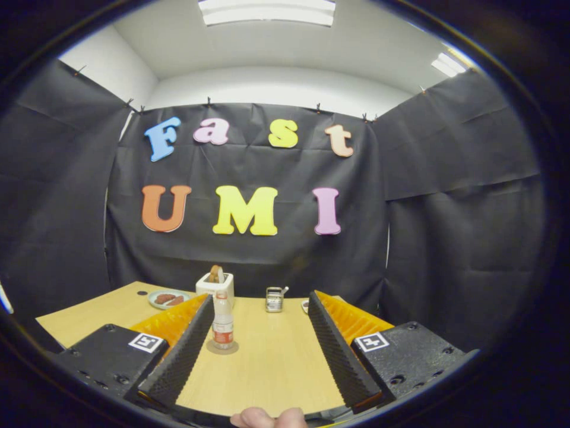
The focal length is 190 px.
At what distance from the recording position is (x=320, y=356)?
0.390 m

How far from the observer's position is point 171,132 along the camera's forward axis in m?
1.091

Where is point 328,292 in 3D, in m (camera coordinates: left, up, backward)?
(-0.250, -0.490, -0.984)

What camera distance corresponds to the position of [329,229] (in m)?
1.047

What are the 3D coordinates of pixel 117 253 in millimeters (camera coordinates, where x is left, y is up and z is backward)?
(1056, -283, -877)

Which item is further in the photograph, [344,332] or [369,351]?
[344,332]

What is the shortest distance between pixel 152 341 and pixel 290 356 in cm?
51.6

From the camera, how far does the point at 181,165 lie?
1062 millimetres

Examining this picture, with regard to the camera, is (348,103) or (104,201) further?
(348,103)

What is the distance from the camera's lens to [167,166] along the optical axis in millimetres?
1048

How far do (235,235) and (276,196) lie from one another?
0.333 m

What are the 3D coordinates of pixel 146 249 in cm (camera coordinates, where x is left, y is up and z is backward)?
(79.9, -23.3, -91.2)

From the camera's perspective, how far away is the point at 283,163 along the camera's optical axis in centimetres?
112.8

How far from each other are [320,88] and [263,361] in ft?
6.742

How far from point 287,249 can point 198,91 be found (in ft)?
5.461

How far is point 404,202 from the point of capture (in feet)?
3.228

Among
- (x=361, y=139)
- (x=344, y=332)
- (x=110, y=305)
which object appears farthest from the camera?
(x=361, y=139)

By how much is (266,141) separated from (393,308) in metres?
1.409

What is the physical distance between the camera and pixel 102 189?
851 mm

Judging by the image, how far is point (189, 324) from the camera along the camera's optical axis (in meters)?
0.086

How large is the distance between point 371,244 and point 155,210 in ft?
4.270

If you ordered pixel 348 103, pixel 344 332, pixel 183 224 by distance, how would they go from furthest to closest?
pixel 348 103
pixel 183 224
pixel 344 332

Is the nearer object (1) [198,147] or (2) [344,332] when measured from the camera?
(2) [344,332]
